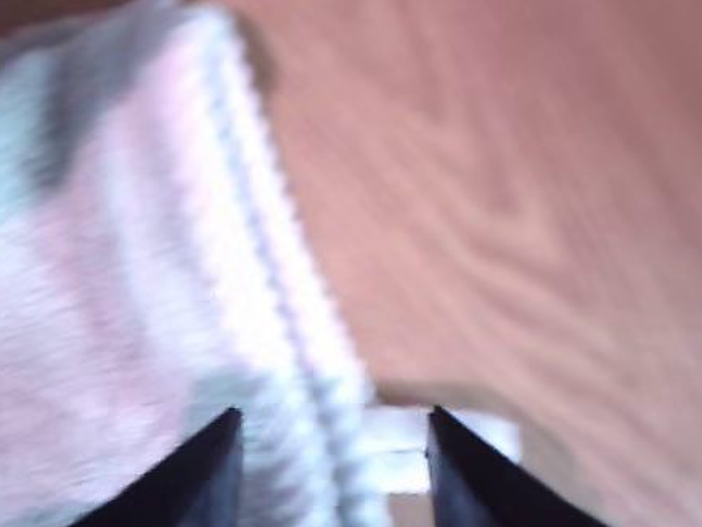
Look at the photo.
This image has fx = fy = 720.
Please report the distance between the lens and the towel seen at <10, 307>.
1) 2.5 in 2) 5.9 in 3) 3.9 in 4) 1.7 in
2
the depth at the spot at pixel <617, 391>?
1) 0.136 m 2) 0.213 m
2
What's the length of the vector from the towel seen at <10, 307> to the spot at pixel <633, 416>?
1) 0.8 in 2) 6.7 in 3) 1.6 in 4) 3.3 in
2
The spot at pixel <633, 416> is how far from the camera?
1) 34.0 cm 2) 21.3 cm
2
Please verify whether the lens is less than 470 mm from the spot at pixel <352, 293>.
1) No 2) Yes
2
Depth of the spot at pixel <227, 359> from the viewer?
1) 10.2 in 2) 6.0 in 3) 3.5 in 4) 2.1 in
2
